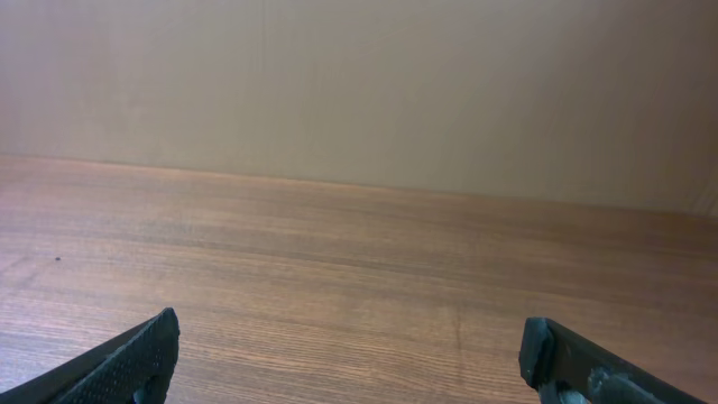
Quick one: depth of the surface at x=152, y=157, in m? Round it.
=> 0.67
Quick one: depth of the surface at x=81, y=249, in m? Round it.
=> 0.43
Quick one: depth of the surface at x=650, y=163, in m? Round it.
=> 0.57
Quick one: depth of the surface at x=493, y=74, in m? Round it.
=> 0.54
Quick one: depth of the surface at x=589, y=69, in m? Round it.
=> 0.52
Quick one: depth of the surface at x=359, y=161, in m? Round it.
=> 0.63
